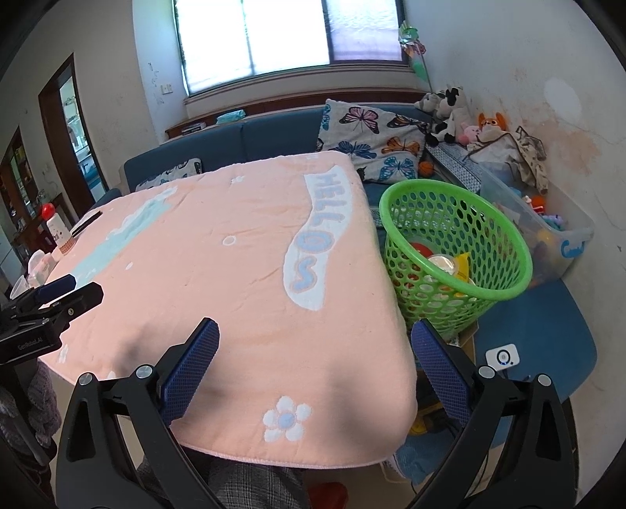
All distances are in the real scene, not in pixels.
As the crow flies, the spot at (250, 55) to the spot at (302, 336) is 2.28 m.
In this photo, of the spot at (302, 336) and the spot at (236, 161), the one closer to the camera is the spot at (302, 336).
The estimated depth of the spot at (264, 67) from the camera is 1.60 m.
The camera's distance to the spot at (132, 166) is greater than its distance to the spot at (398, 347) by 1.13 m.
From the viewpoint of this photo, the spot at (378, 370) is 0.20 m away.
